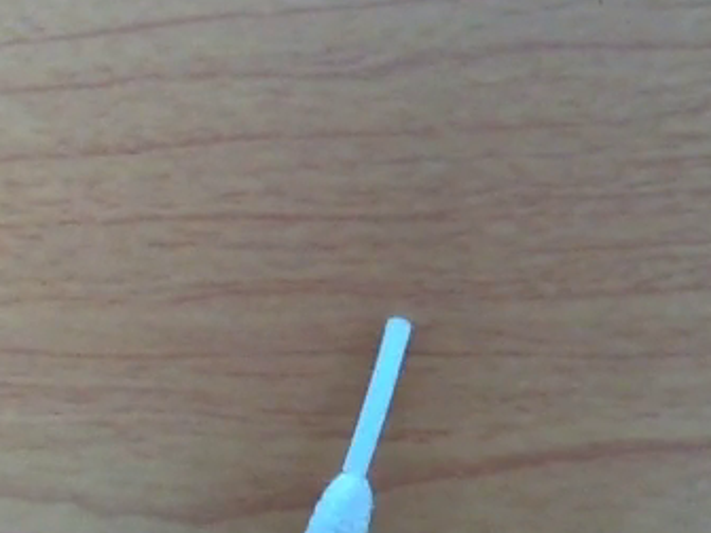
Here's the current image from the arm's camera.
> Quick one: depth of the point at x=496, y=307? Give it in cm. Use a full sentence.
Seen from the camera, the point at x=496, y=307 lies at a depth of 9.7 cm.
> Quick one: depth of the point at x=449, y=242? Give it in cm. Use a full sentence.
Seen from the camera, the point at x=449, y=242 lies at a depth of 9.7 cm.
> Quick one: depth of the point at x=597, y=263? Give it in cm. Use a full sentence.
Seen from the camera, the point at x=597, y=263 lies at a depth of 9.7 cm.
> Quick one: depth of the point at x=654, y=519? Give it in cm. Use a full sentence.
Seen from the camera, the point at x=654, y=519 lies at a depth of 9.5 cm.
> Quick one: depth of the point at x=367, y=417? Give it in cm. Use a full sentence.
Seen from the camera, the point at x=367, y=417 lies at a depth of 9.6 cm.
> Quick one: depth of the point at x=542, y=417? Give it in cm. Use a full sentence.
Seen from the camera, the point at x=542, y=417 lies at a depth of 9.6 cm.
